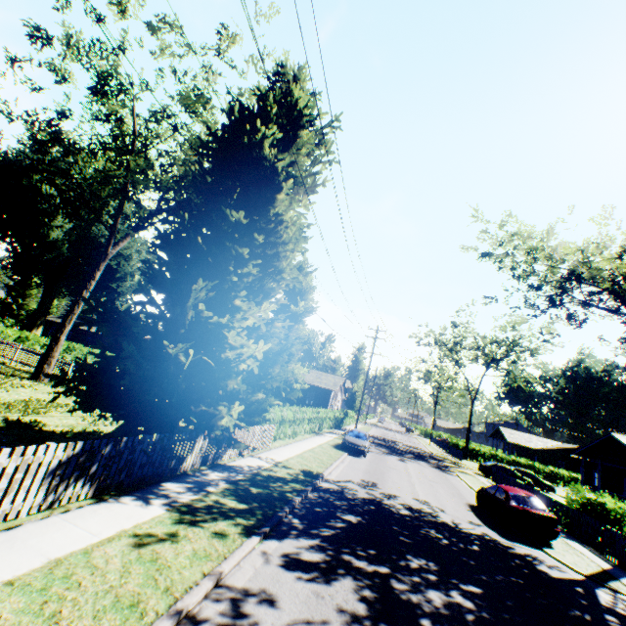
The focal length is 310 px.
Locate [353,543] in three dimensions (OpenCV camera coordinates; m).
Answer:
(1.08, 6.12, 8.31)

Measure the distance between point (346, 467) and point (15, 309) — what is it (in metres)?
64.3

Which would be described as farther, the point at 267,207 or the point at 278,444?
the point at 278,444

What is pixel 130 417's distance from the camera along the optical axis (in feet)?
30.3

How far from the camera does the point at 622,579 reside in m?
11.1

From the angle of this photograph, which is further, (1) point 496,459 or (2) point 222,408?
(1) point 496,459

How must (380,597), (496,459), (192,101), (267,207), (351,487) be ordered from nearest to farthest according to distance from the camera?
1. (380,597)
2. (267,207)
3. (351,487)
4. (192,101)
5. (496,459)

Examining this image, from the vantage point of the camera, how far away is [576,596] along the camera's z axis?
8812mm

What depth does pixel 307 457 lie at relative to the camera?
1708 cm

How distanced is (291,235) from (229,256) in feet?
7.64

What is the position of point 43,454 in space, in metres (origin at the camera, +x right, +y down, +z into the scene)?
(-4.98, 2.61, 5.79)

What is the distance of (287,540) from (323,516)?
240 cm

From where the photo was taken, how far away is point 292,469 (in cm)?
1360

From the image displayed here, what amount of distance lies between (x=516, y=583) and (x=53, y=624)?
10.6 meters

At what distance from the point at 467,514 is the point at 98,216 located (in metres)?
25.4

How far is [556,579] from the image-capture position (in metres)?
9.62

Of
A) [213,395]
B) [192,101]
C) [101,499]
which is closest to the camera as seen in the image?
[101,499]

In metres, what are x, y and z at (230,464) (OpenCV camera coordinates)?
(-3.16, 5.77, 11.96)

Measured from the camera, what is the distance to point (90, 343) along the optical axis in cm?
4522

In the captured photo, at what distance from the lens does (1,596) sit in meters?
3.87

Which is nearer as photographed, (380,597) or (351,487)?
(380,597)

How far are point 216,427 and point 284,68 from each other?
45.3 feet

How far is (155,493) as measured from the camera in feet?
25.6
